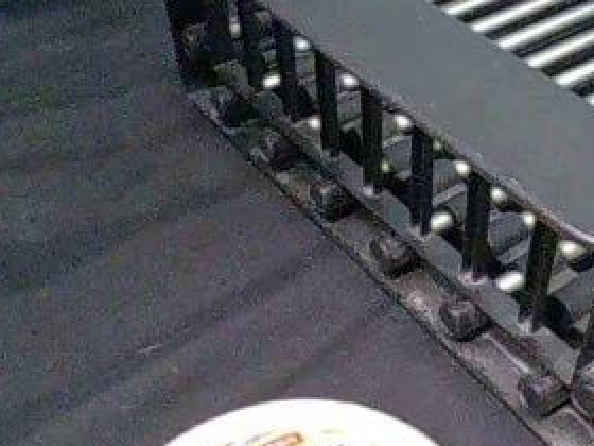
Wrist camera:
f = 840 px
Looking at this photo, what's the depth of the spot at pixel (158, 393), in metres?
0.229
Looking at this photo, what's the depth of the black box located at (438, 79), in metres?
0.171
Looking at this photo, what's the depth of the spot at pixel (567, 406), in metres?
0.206
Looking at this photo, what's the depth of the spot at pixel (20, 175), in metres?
0.310
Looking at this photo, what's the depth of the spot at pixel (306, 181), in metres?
0.284
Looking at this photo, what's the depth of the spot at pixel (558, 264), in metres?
0.242
